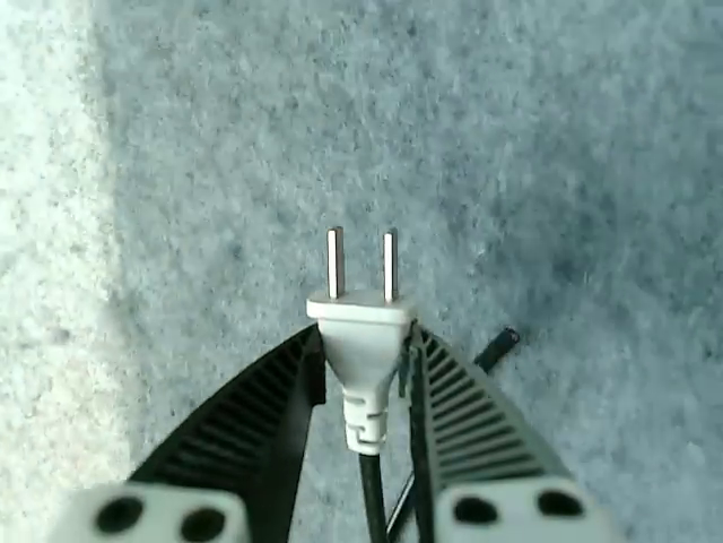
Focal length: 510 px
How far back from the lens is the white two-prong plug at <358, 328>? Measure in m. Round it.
about 0.12 m
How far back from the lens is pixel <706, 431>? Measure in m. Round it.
about 0.16 m
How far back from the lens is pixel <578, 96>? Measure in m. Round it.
about 0.14 m
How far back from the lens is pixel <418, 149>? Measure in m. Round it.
about 0.15 m
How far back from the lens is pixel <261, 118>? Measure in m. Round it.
about 0.15 m
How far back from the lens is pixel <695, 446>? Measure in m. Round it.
about 0.16 m
